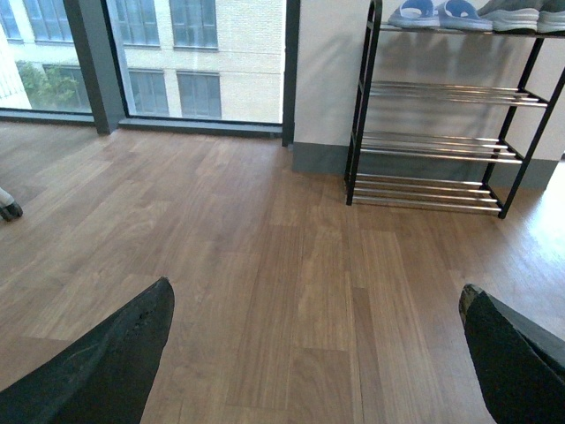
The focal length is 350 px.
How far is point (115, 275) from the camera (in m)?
0.821
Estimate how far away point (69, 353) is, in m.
0.067
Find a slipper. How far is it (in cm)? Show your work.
Pixel: (417, 13)
Edges: (392, 14), (436, 14)
Size in the image = 436 - 392 = 44 px
Real size ≈ 11.0 cm
Distance from the camera = focal length * real size / size in the image = 350 * 11.0 / 44 = 87.5 cm
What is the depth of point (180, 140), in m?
1.556
